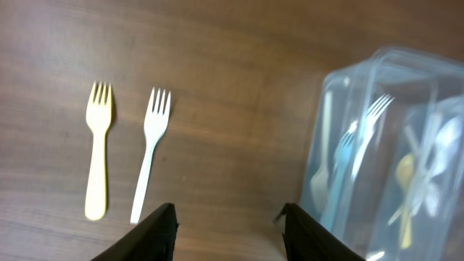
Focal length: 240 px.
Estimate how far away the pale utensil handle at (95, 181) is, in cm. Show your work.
Physical span ≈ 10.3 cm
Opposite edges: (95, 134), (95, 220)
Span in pixels = 220 - 134 = 86 px
Depth = focal length × physical span / span in pixels = 240 × 10.3 / 86 = 28.7 cm
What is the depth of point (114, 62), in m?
0.271
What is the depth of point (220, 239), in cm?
32.1
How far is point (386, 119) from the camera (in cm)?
35.9
